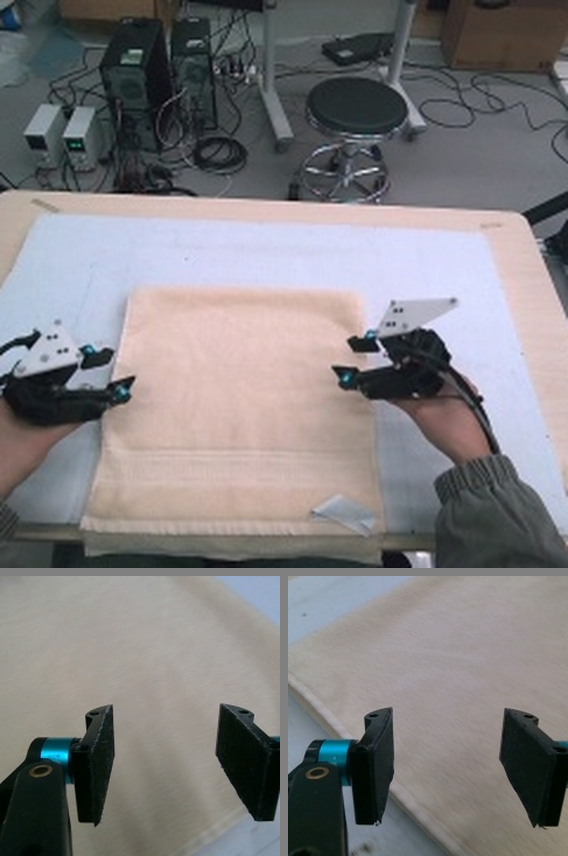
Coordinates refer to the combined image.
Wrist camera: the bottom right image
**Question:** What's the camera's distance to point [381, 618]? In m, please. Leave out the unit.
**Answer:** 0.262

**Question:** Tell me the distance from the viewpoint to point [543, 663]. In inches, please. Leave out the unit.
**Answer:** 8.4

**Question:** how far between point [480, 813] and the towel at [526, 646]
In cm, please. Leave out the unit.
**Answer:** 15.5

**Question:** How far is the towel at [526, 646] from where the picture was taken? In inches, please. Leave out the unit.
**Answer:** 9.0

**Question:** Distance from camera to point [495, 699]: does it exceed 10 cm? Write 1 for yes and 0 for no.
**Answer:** 1

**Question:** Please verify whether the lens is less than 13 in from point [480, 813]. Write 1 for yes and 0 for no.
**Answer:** 1

